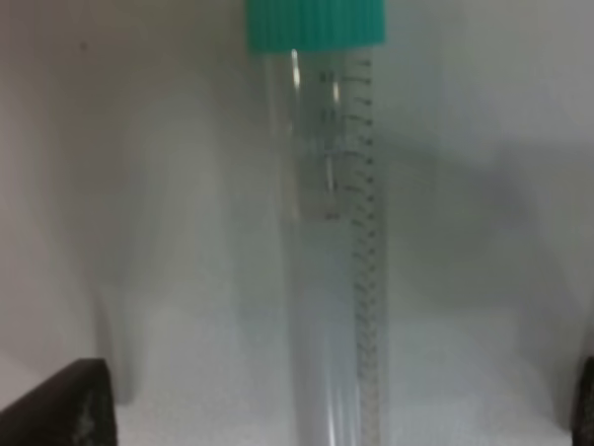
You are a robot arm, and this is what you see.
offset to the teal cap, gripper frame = 4 millimeters left; 68 millimeters up; 13 millimeters forward
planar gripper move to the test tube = 1 millimeter left; 23 millimeters up
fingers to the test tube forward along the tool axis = 18 millimeters
